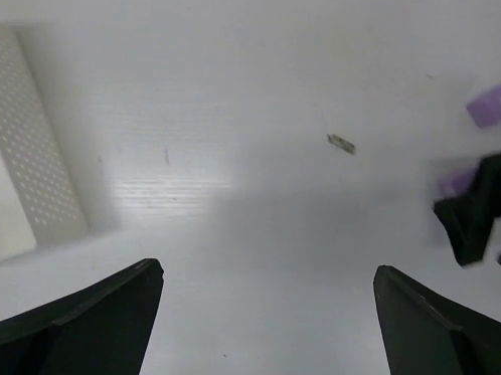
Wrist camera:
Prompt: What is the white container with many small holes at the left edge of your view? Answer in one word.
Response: Basket

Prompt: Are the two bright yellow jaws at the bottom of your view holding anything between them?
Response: The two jaws at the bottom are black, not yellow, and nothing is held between them.

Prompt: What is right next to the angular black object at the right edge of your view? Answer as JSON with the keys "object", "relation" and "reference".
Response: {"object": "purple block", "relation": "next to", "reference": "angular black object"}

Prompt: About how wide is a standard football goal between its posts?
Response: About 7.32 metres

Prompt: Tell me whether the blocks at <491, 106> is left or right of the end effector. Tell me briefly.
Response: Right, as far as I can tell.

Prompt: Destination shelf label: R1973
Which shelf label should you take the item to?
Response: You should take the item to the shelf labelled R1973.

